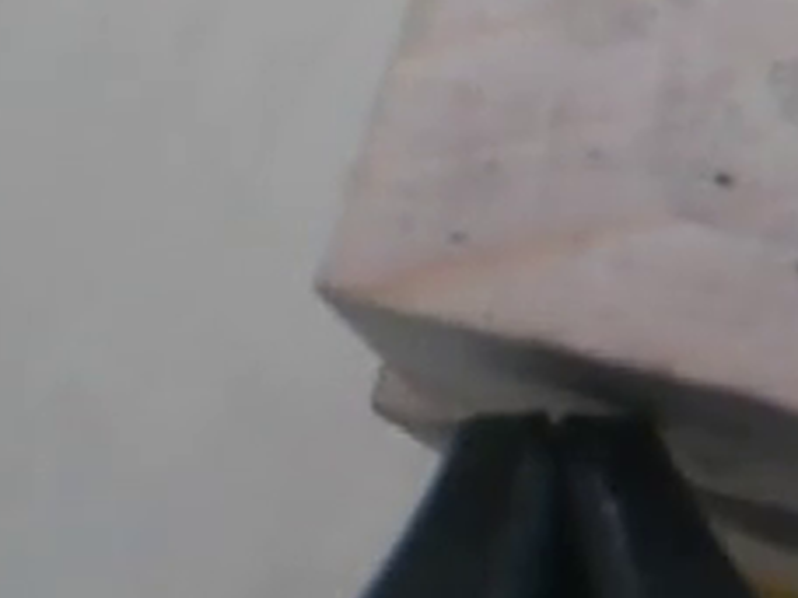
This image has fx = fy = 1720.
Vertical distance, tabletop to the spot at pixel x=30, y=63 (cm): 0.0
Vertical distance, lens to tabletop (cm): 33.1
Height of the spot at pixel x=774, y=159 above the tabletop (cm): 23.0
